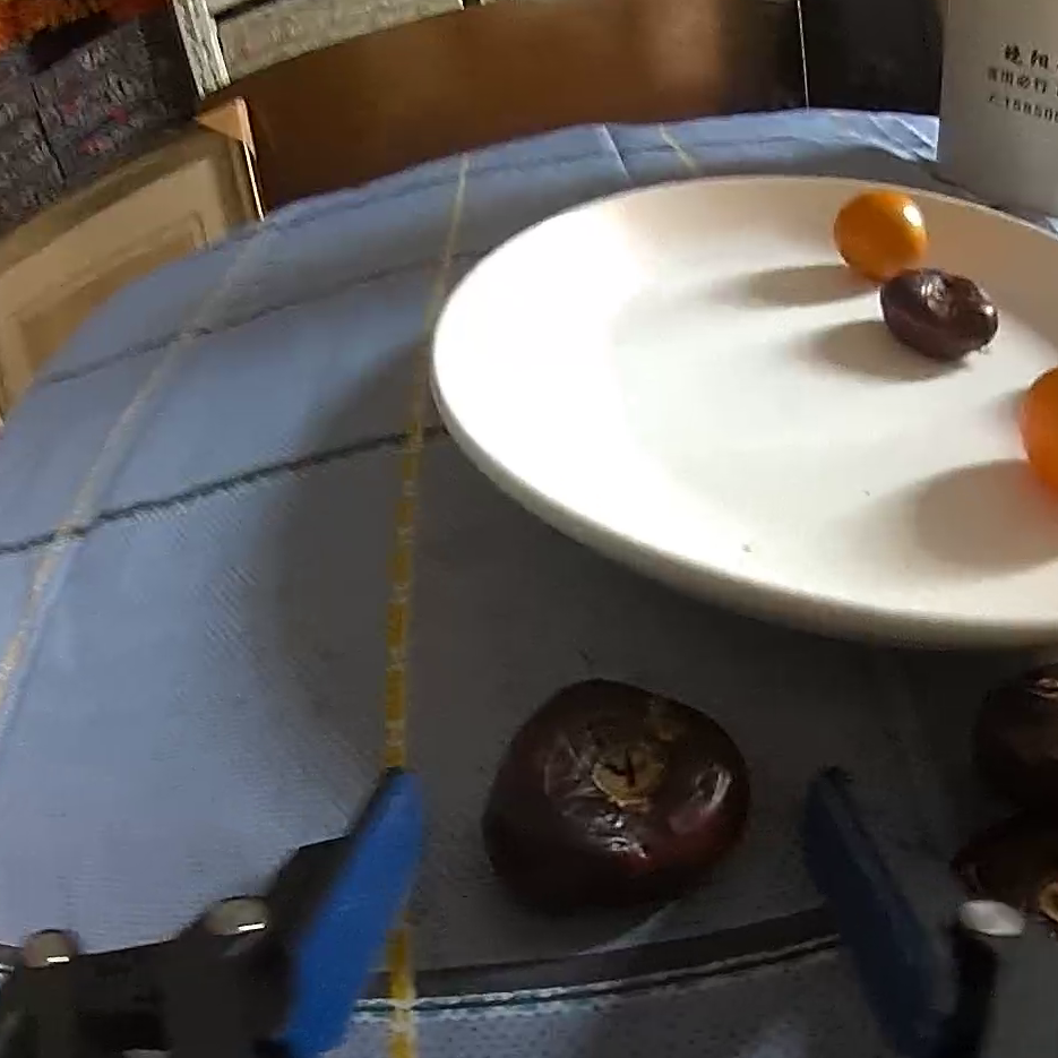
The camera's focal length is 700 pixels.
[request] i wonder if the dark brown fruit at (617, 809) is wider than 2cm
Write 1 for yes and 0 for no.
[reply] 1
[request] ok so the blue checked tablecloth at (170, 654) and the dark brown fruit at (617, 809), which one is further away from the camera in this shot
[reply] The blue checked tablecloth is the more distant one.
